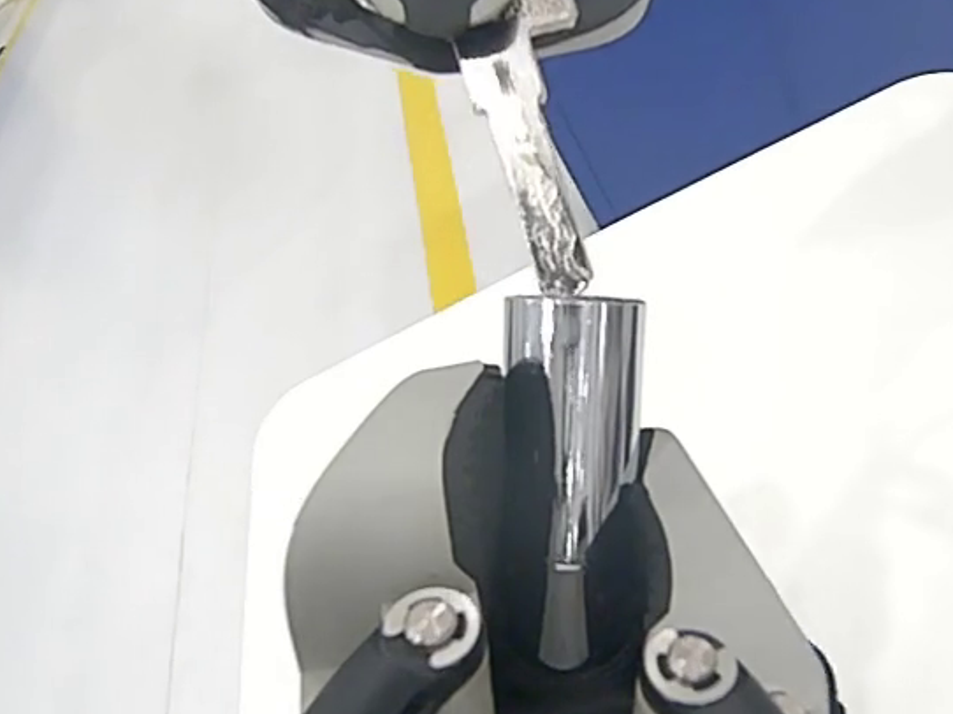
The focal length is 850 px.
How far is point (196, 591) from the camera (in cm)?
152.2
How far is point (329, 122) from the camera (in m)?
2.264
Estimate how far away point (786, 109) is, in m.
1.192
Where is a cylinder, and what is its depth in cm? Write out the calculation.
Pixel: (586, 347)
Endpoints: (574, 298), (574, 665)
Apparent span = 665 − 298 = 367 px
True span ≈ 4.7 cm
Distance = focal length × true span ÷ apparent span = 850 × 4.7 ÷ 367 = 10.9 cm
